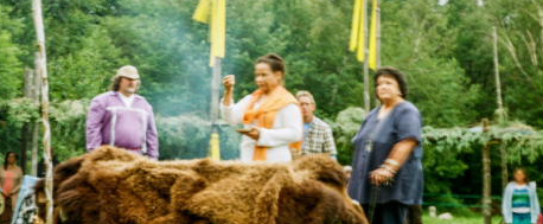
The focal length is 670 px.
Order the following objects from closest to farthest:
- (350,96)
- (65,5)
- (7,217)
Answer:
(7,217)
(65,5)
(350,96)

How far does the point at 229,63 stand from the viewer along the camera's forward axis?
23.9m

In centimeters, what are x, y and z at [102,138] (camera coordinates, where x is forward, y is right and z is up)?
(531, -134, -21)

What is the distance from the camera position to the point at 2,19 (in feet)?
63.2

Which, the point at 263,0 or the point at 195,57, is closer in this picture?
the point at 195,57

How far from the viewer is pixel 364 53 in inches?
698

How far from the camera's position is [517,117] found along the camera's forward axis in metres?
26.3

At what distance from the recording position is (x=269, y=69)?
162 inches

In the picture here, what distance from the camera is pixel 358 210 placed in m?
3.84

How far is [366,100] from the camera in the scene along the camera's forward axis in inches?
653

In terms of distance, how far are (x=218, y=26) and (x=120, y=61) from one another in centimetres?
555

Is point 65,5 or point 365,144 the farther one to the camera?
point 65,5

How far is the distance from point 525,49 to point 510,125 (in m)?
16.0

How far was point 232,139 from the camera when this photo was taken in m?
14.2

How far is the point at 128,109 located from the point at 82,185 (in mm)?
1859

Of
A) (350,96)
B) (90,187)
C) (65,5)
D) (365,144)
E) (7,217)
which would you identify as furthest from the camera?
(350,96)

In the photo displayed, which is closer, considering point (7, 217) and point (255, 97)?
point (255, 97)

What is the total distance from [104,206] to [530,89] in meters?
27.1

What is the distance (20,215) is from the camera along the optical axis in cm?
940

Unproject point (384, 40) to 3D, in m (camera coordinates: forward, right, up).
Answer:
(26.51, 4.47, 2.81)

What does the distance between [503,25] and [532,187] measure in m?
20.2

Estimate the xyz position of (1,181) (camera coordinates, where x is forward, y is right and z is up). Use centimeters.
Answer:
(1160, -466, -121)

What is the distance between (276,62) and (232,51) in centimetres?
1968
